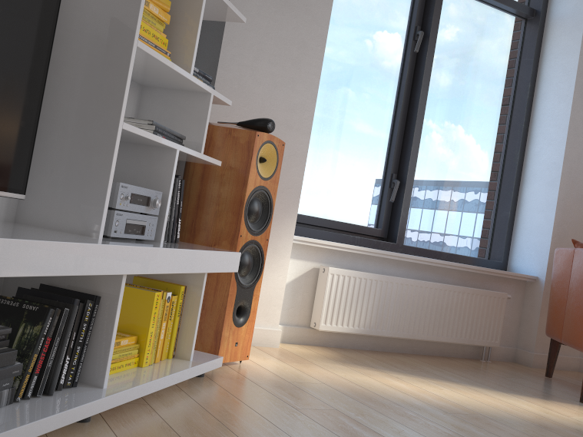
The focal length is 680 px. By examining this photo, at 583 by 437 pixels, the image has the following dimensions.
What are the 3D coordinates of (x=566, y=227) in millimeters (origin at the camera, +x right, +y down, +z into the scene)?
(1862, 62, 4653)

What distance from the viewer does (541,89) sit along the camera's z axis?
15.9 feet

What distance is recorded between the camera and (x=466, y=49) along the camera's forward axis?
15.6 ft

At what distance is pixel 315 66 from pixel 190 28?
134cm

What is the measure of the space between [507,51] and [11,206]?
394cm

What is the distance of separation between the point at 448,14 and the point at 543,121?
101cm

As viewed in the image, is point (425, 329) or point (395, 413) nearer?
point (395, 413)

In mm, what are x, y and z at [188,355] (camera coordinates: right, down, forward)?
(-382, 510, 2532)

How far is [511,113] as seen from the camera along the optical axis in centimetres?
499

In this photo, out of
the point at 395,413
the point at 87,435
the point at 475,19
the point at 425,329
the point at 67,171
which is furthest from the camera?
the point at 475,19

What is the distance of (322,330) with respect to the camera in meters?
3.82

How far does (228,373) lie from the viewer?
279cm

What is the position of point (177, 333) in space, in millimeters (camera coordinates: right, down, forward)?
(-425, 428, 2531)

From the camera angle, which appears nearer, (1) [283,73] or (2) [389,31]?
(1) [283,73]

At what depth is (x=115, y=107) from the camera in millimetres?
2000

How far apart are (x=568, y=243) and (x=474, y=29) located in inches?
63.6

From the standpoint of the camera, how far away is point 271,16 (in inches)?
138

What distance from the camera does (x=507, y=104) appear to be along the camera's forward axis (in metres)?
4.96

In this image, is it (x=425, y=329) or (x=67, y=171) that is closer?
(x=67, y=171)

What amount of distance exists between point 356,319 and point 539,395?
1.03 metres

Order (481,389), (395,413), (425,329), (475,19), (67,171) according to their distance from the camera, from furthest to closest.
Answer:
(475,19)
(425,329)
(481,389)
(395,413)
(67,171)

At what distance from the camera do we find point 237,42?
3415 mm

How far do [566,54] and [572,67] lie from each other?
121 millimetres
